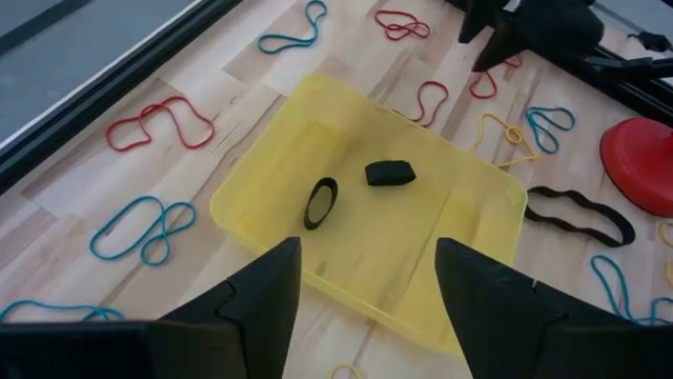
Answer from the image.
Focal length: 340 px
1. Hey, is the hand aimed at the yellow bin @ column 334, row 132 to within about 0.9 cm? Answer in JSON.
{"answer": false}
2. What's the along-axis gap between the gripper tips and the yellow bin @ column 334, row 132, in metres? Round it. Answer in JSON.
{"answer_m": 0.30}
